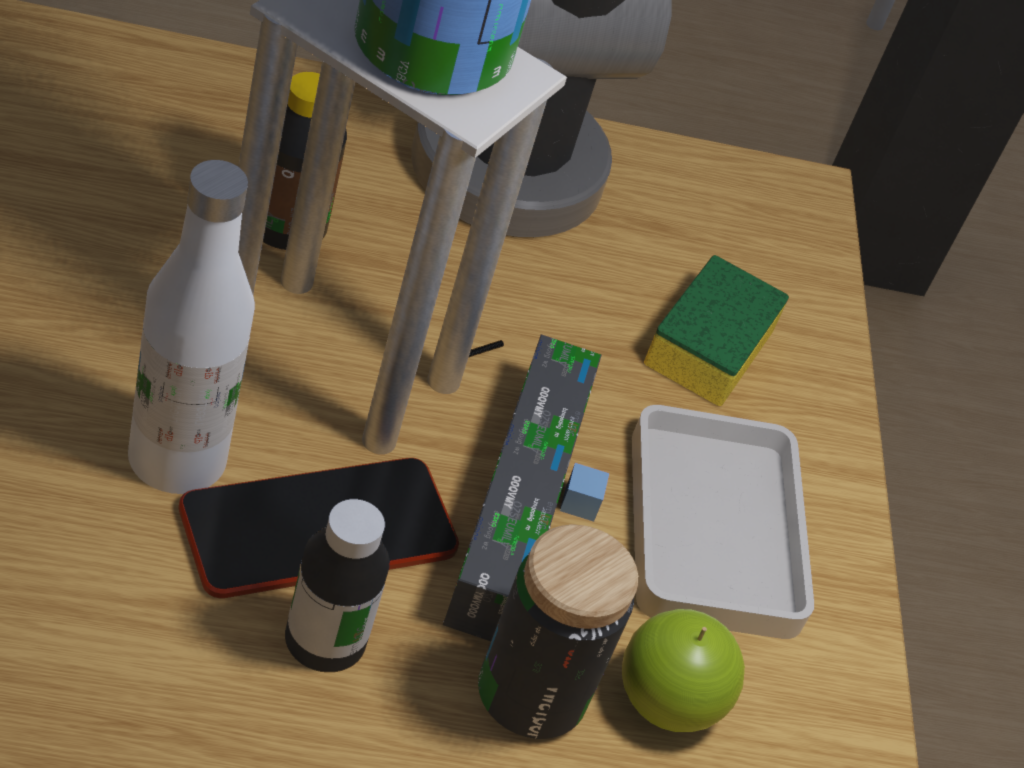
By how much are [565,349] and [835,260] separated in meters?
0.289

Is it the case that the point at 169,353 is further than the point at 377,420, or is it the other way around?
the point at 377,420

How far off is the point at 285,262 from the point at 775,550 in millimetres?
372

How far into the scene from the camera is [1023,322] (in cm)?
272.5

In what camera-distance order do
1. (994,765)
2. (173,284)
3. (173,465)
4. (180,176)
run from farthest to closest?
(994,765) → (180,176) → (173,465) → (173,284)

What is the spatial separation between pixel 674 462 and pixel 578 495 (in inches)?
3.52

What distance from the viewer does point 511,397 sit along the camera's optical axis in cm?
128.3

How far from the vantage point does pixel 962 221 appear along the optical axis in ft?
8.540

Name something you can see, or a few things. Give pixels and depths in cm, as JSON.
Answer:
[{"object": "box", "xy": [524, 482], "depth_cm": 117.4}, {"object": "jar", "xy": [558, 631], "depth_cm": 103.2}]

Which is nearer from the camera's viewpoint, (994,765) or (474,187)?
(474,187)

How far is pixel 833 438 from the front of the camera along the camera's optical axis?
1324 mm

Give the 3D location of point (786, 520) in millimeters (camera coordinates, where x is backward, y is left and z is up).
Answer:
(-1261, -178, -88)

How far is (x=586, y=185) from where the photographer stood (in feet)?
4.548

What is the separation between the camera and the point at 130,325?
1.251m

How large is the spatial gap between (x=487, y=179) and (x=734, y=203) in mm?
371

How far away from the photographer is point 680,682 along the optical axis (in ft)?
3.583

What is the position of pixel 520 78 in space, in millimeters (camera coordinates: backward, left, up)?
(-1077, -5, 169)

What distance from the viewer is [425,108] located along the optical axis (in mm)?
1043
